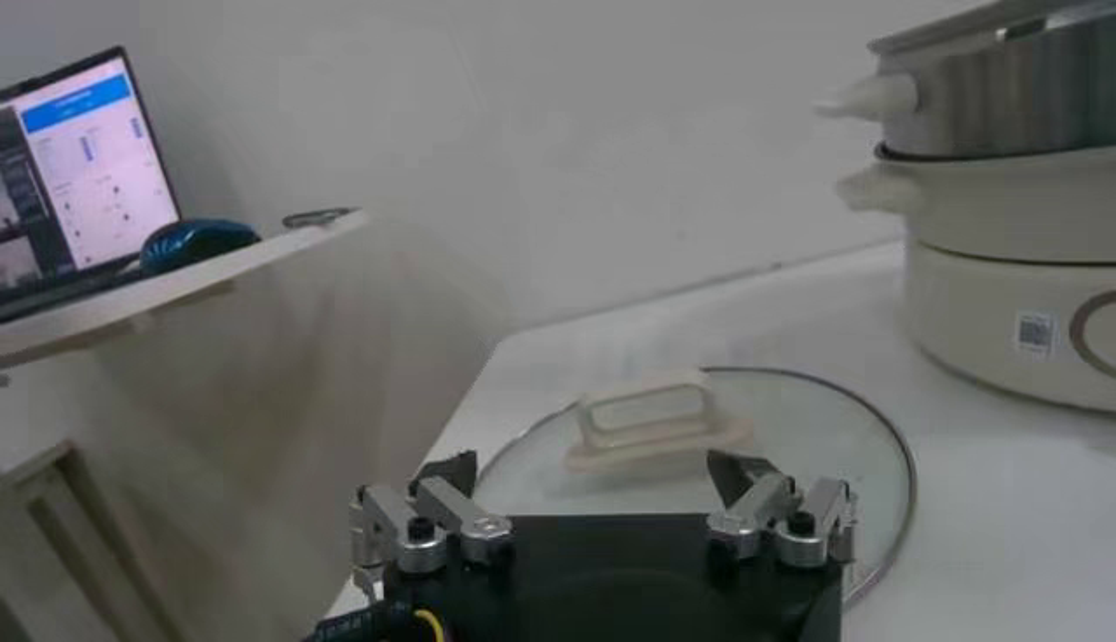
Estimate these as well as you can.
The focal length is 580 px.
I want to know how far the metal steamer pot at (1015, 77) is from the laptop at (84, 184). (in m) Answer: About 0.930 m
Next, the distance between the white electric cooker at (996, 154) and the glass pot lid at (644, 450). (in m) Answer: About 0.250 m
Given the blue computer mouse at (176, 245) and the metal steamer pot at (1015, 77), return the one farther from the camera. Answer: The blue computer mouse
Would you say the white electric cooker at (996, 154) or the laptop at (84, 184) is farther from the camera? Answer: The laptop
